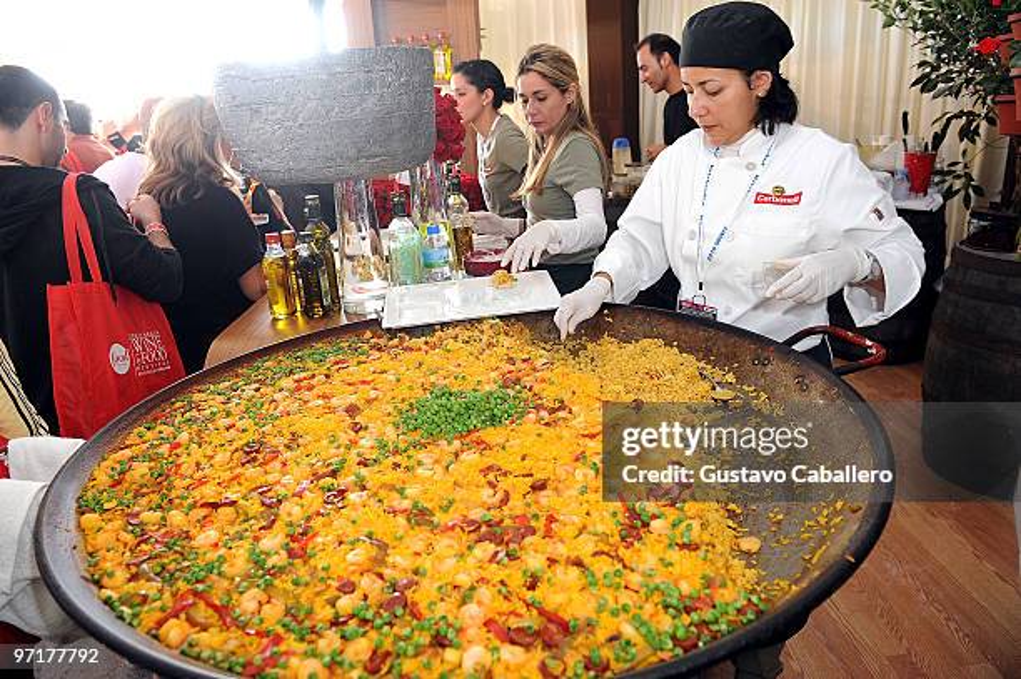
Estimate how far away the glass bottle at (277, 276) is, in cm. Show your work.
Opposite edges: (272, 232), (284, 319)
True size: about 30.6 cm
Apparent size = sqrt((284 - 272)^2 + (319 - 232)^2) = 88 px
Focal length: about 720 px
Depth = focal length * true size / apparent size = 720 * 30.6 / 88 = 250.4 cm
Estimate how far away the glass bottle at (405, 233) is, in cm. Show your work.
Opposite edges: (400, 194), (406, 285)
True size: about 32.7 cm
Apparent size = sqrt((406 - 400)^2 + (285 - 194)^2) = 91 px
Depth = focal length * true size / apparent size = 720 * 32.7 / 91 = 258.7 cm
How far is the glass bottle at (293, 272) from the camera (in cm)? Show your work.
Opposite edges: (287, 230), (299, 314)
True size: about 29.6 cm
Apparent size = sqrt((299 - 287)^2 + (314 - 230)^2) = 85 px
Depth = focal length * true size / apparent size = 720 * 29.6 / 85 = 250.7 cm
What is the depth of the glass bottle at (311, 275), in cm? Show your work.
Opposite edges: (306, 232), (317, 318)
True size: about 30.2 cm
Apparent size = sqrt((317 - 306)^2 + (318 - 232)^2) = 87 px
Depth = focal length * true size / apparent size = 720 * 30.2 / 87 = 249.9 cm
